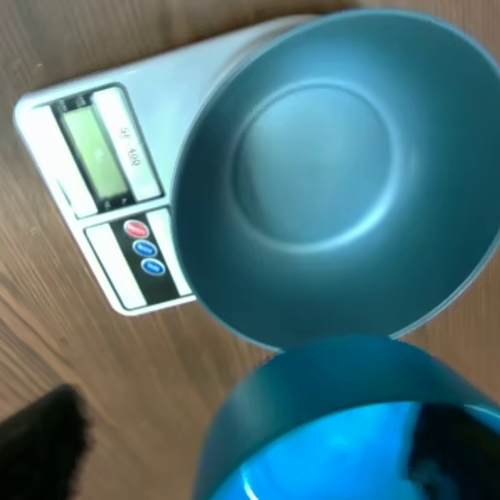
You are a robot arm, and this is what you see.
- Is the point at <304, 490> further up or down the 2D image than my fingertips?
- down
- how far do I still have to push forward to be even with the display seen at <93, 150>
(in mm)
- ~180 millimeters
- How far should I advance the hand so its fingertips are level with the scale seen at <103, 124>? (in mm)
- ~179 millimeters
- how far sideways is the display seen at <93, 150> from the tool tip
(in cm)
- 8.9 centimeters to the left
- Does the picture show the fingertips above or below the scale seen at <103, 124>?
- below
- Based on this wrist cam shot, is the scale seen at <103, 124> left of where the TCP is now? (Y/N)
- Y
